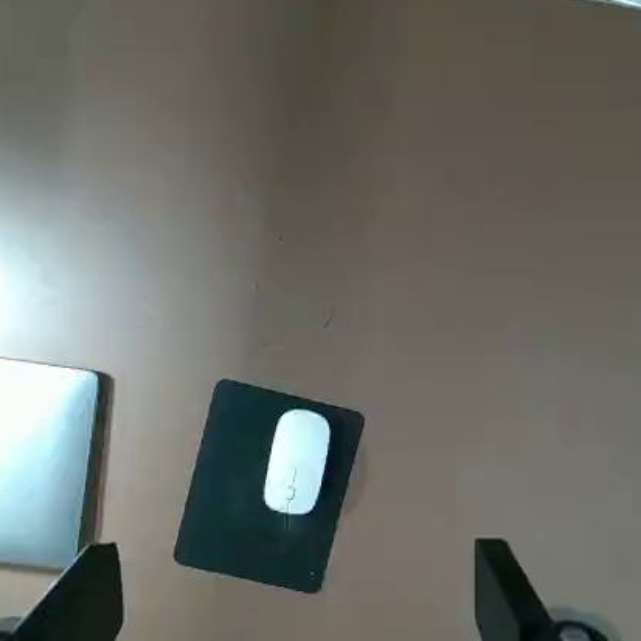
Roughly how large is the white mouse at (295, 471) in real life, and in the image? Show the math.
Physical size ~ 10.9 cm
Edges: (287, 512), (307, 412)
Size in pixels = sqrt((307 - 287)**2 + (512 - 412)**2) = 102 px
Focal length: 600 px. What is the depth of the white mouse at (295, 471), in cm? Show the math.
Depth = focal length * physical size / size in pixels = 600 * 10.9 / 102 = 64.1 cm
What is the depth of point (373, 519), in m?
0.66
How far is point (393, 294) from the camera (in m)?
0.64
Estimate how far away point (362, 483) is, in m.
0.65
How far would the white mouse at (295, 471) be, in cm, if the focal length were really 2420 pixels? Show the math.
Depth = focal length * physical size / size in pixels = 2420 * 10.9 / 102 = 258.6 cm
